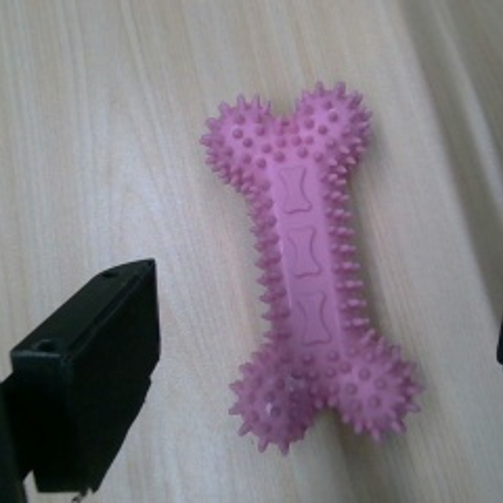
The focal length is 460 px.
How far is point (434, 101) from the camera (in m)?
0.176
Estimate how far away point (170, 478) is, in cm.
16.1
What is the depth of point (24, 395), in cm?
6.3
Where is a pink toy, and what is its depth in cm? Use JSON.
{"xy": [325, 363], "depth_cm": 13.5}
